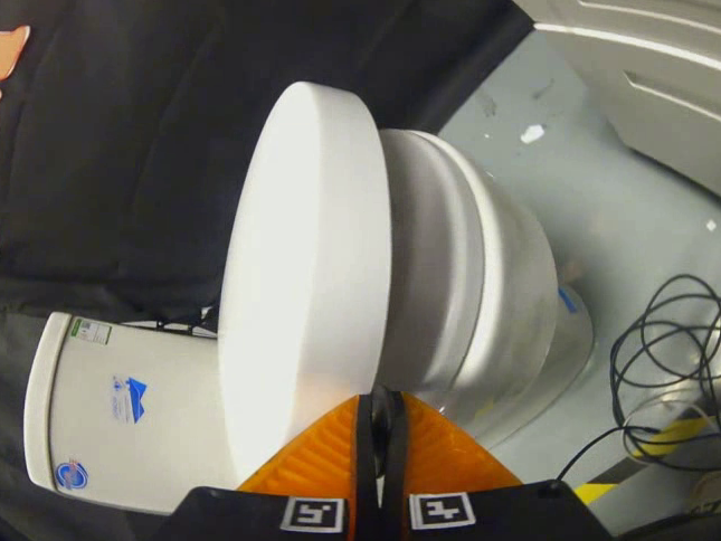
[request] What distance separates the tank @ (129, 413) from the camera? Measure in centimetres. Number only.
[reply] 41.2
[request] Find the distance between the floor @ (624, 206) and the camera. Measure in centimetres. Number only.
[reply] 55.6
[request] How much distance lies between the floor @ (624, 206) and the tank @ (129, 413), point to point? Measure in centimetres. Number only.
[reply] 92.4
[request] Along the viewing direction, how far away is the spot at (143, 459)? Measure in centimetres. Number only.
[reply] 37.1
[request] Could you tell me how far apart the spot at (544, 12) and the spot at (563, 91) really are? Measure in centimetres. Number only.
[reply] 56.2
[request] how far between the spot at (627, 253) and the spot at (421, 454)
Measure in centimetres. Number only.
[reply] 65.0
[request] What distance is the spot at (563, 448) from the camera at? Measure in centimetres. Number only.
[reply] 53.7
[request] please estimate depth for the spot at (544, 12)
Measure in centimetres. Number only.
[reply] 24.9
